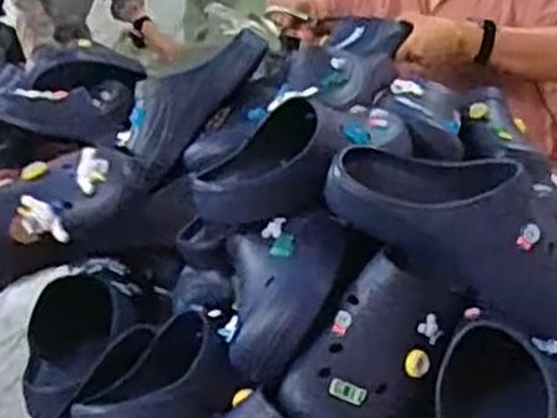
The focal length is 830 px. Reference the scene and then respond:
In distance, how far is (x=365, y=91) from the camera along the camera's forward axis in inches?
44.60

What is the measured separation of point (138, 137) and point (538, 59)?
2.622 ft

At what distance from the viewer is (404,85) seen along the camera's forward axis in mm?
1155

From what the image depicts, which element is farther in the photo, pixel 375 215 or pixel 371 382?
pixel 375 215

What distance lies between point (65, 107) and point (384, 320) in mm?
1083

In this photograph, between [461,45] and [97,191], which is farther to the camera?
[461,45]

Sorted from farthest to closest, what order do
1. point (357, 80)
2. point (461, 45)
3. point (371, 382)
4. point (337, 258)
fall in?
point (461, 45), point (357, 80), point (337, 258), point (371, 382)

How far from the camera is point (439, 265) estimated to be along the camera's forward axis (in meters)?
0.792

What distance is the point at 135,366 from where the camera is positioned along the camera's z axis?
849 mm

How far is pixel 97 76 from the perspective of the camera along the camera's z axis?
168.2 cm

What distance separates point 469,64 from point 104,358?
1006 mm

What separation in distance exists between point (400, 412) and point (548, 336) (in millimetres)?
156

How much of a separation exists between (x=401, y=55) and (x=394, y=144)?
720mm

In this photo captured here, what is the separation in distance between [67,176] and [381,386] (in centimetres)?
40.7

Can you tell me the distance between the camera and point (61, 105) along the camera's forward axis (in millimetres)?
1646

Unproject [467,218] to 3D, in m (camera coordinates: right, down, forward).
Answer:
(0.179, 0.009, 0.780)

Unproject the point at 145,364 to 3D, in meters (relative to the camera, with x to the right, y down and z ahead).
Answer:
(-0.133, 0.156, 0.838)

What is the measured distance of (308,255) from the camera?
80.6cm

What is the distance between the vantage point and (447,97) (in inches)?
46.14

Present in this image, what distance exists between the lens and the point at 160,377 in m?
0.793

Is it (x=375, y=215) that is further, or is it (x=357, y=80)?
(x=357, y=80)

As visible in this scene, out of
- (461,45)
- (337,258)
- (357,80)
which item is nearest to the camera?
(337,258)

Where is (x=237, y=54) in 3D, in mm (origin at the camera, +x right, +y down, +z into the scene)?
(-58, -221, 1208)
